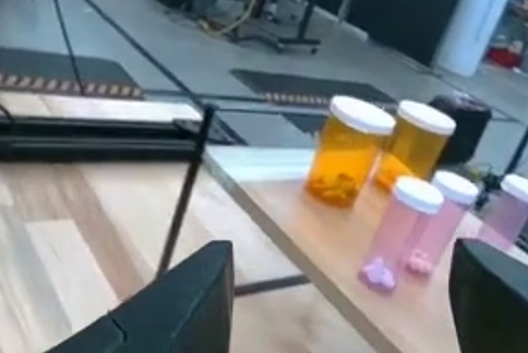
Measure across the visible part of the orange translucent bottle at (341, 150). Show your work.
Physical size: about 3.9 cm
Endpoints: (319, 143), (373, 161)
Size in the image = sqrt((373 - 319)^2 + (161 - 143)^2) = 57 px
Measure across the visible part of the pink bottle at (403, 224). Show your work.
Physical size: about 6.7 cm
Endpoints: (372, 288), (424, 182)
Size in the image = sqrt((424 - 372)^2 + (288 - 182)^2) = 118 px
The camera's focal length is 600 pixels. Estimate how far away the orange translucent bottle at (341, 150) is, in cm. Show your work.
Depth = focal length * physical size / size in the image = 600 * 3.9 / 57 = 41.1 cm
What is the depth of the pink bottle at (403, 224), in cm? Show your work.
Depth = focal length * physical size / size in the image = 600 * 6.7 / 118 = 34.1 cm
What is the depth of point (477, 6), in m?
5.337
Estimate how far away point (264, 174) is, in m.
0.424
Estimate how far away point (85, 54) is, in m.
3.426
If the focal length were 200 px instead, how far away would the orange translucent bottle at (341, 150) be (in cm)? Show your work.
Depth = focal length * physical size / size in the image = 200 * 3.9 / 57 = 13.7 cm
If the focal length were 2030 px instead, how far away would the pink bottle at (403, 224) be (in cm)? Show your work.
Depth = focal length * physical size / size in the image = 2030 * 6.7 / 118 = 115.3 cm
